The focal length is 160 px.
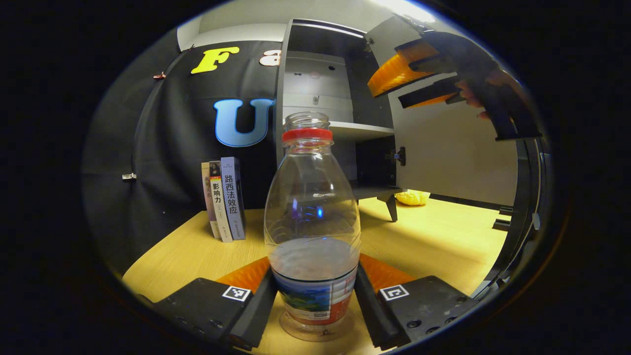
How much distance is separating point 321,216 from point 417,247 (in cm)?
38.5

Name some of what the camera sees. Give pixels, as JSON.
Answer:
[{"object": "coaster", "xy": [315, 333]}, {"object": "water bottle", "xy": [313, 231]}]

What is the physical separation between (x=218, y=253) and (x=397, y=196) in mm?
728

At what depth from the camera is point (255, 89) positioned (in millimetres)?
687

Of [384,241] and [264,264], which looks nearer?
[264,264]

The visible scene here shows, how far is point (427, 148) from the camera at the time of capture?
32.4 cm

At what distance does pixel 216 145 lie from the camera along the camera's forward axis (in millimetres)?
650

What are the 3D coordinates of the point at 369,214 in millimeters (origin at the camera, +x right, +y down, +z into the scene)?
(223, 159, 586)

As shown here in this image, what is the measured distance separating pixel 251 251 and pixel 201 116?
761mm

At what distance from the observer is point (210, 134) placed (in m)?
0.632

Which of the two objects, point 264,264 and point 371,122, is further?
point 371,122

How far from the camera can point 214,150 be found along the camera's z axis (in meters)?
0.650

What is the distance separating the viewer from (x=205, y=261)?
0.839ft

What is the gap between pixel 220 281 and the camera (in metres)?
0.075

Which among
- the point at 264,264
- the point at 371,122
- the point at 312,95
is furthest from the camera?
the point at 312,95

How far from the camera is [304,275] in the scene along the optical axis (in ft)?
0.255

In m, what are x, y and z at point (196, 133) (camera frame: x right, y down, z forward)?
(-0.590, -0.265, 0.603)

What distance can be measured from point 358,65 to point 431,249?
0.858 metres
